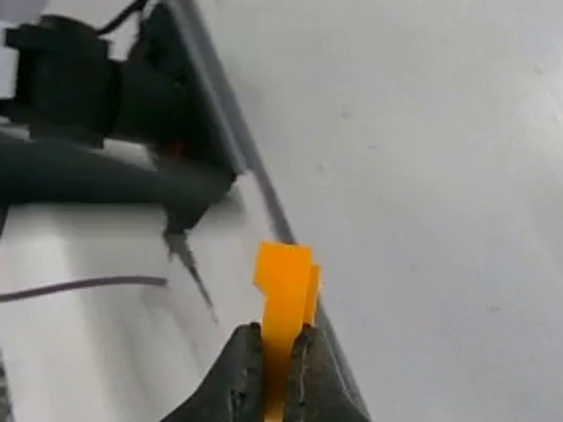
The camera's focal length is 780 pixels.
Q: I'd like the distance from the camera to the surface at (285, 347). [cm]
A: 13.1 cm
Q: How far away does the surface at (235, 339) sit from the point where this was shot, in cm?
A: 13.4 cm
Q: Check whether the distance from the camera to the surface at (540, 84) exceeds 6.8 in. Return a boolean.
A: true
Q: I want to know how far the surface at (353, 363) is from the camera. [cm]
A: 46.6 cm
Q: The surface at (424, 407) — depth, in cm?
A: 41.9 cm
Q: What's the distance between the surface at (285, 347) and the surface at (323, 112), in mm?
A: 386 mm
